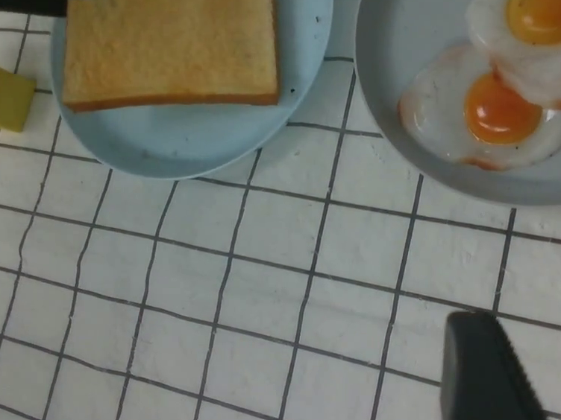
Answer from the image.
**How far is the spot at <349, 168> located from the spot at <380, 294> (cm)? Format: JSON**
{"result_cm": 7.1}

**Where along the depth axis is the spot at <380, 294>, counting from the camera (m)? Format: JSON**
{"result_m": 0.351}

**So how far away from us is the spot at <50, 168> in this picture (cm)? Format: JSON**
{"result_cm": 45.3}

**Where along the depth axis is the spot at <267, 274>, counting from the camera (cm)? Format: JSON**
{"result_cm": 37.8}

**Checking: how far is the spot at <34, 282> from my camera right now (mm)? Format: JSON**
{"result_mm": 442}

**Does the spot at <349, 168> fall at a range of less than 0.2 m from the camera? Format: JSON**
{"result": false}

